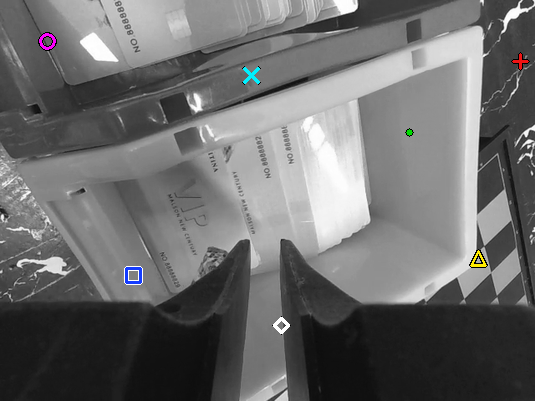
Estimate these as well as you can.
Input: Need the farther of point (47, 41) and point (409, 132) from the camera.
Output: Point (409, 132).
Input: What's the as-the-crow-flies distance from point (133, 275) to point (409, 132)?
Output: 15 centimeters.
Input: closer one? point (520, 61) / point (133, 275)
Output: Point (133, 275).
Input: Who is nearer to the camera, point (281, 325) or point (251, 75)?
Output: Point (251, 75).
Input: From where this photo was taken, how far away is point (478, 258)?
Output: 28 centimeters.
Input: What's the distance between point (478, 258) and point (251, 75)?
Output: 27 centimeters.
